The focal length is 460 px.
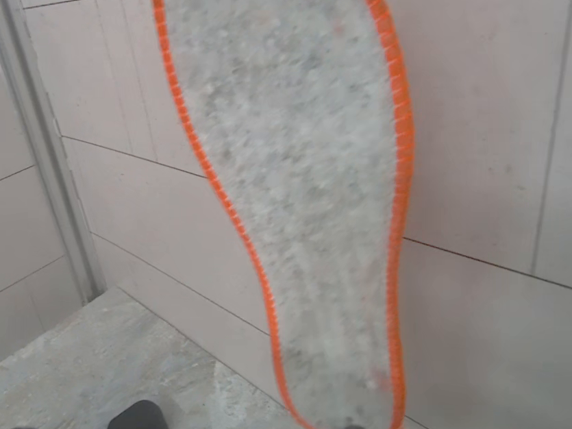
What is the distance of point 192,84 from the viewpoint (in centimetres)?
17.9

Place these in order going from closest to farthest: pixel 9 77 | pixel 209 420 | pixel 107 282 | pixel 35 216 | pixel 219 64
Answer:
pixel 219 64 < pixel 209 420 < pixel 9 77 < pixel 35 216 < pixel 107 282

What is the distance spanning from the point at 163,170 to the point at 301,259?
220 mm

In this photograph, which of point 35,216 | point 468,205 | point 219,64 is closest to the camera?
point 219,64

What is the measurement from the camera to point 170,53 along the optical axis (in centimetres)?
17.6

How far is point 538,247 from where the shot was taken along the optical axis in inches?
8.75

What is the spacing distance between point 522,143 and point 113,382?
0.403 m

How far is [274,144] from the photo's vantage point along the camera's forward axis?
0.595 feet

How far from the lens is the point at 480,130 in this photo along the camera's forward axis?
214 millimetres

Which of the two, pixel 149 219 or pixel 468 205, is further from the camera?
pixel 149 219

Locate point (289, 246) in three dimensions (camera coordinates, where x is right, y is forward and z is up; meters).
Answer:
(-0.001, 0.200, -0.012)

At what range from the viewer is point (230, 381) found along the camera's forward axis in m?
0.442

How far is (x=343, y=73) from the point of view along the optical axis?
16.1 cm

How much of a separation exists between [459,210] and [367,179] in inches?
3.12

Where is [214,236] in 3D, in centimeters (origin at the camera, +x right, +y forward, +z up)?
(-6.2, 37.8, -1.7)

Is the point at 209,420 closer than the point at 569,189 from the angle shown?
No

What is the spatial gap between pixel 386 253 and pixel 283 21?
8.8 cm

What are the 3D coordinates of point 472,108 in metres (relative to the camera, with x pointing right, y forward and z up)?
(0.074, 0.212, 0.042)

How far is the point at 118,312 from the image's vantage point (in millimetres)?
533

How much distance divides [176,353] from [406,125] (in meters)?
0.384

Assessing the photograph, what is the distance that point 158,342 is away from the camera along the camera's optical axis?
487mm

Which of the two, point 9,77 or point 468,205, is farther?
point 9,77

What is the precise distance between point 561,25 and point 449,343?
0.156 metres
